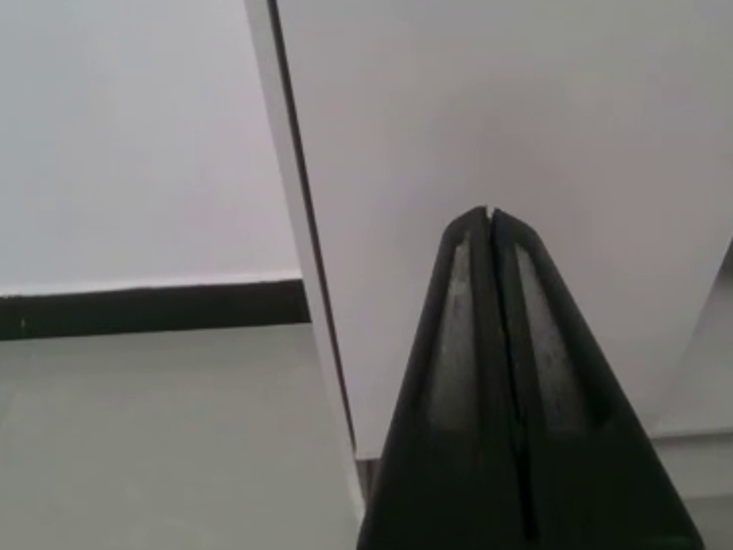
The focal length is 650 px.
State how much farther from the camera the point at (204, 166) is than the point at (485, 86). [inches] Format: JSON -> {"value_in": 13.3}
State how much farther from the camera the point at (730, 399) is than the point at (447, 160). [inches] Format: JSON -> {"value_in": 8.3}
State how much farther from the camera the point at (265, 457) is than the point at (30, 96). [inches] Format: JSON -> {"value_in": 3.3}
